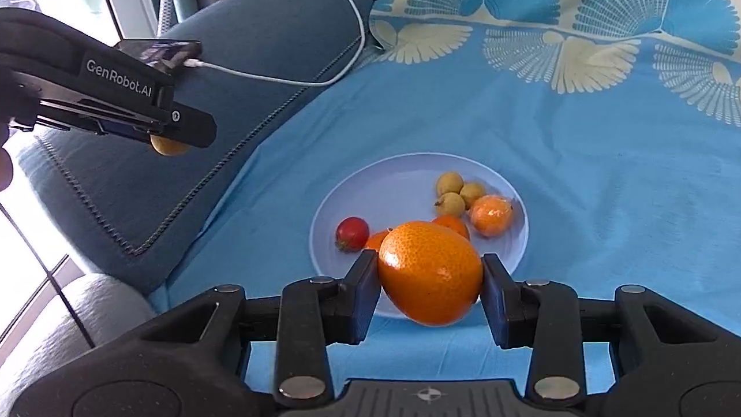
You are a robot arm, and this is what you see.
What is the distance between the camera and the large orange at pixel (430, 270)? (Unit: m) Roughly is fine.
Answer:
0.12 metres, roughly.
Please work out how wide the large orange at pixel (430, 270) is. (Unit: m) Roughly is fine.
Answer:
My estimate is 0.03 metres.
